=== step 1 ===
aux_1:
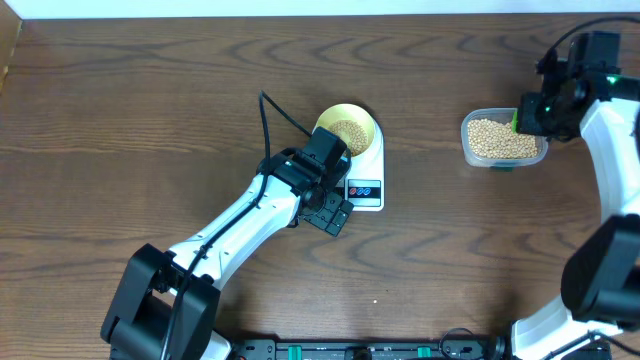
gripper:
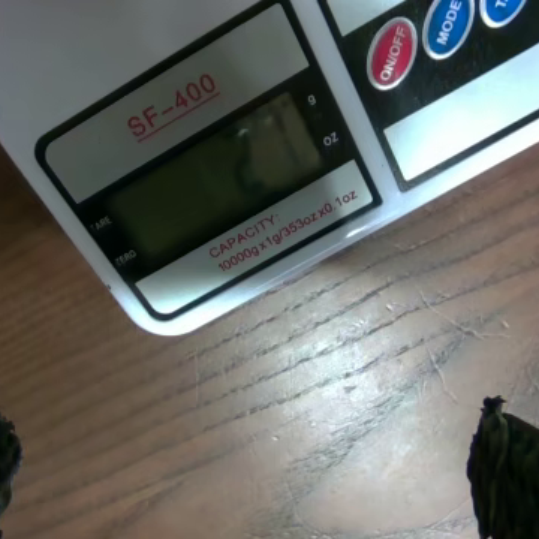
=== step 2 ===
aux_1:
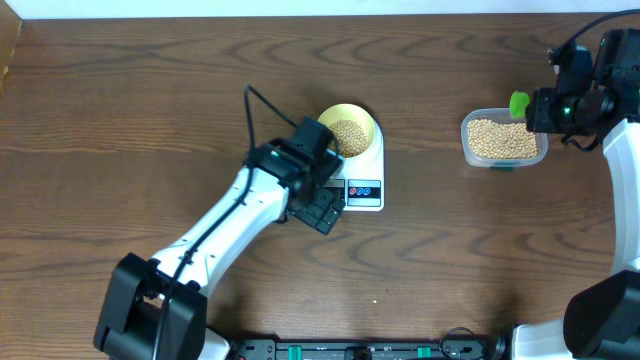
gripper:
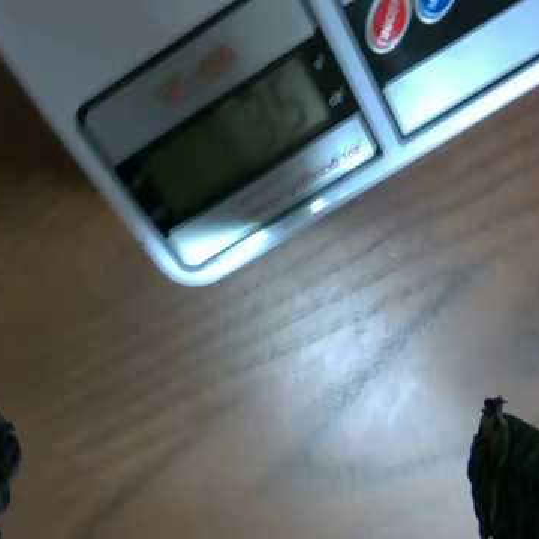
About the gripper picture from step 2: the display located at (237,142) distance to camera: 0.13 metres
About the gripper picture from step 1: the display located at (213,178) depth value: 0.12 metres
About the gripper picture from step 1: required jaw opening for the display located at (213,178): 0.02 metres
